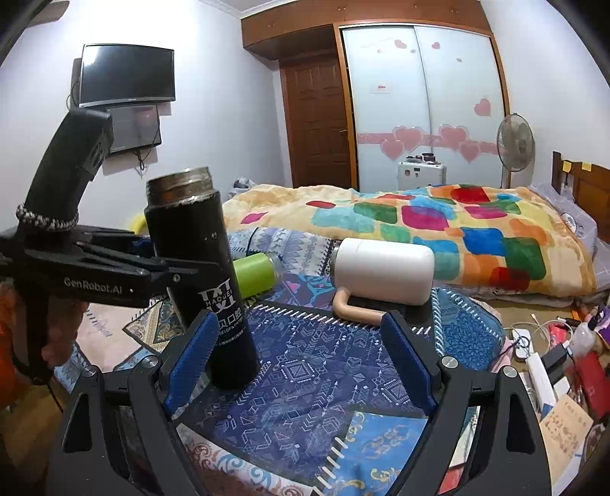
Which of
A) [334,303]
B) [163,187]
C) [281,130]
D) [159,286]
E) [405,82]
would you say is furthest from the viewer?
[281,130]

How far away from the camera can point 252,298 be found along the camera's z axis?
1.212 feet

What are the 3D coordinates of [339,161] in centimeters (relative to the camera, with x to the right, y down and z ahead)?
(49.5, -108.4, 262.1)

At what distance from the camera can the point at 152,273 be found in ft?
0.37

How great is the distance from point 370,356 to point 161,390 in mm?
227

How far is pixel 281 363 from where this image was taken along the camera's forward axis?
0.24m

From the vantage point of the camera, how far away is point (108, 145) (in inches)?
33.96

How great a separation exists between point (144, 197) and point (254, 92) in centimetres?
173.9

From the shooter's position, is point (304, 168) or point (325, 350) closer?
point (325, 350)

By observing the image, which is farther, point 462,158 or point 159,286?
point 462,158

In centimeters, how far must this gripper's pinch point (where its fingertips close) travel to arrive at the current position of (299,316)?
19.5

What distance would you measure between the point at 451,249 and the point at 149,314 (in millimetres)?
716

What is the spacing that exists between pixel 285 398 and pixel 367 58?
238.0 centimetres

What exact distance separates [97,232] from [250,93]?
8.478 feet

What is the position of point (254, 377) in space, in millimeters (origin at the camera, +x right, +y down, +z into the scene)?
(-46, 130, 220)

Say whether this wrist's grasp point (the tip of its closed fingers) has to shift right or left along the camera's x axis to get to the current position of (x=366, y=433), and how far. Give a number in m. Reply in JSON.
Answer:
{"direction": "right", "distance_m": 0.058}

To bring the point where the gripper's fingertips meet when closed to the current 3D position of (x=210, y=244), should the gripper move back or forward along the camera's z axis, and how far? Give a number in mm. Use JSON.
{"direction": "forward", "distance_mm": 32}

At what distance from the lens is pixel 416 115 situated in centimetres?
159.0

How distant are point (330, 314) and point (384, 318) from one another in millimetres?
214

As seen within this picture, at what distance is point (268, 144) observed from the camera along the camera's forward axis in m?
2.52

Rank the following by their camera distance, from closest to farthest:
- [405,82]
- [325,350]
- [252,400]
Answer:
[252,400], [325,350], [405,82]

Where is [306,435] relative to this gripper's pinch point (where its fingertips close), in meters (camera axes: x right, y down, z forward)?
(0.006, 0.120, 0.029)

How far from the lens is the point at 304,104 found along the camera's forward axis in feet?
8.09

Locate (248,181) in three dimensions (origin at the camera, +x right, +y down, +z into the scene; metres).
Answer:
(-0.433, -0.628, 1.963)

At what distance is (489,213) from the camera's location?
64.5 centimetres

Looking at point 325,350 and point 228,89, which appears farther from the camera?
point 228,89

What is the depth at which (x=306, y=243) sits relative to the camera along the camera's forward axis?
2.029 ft
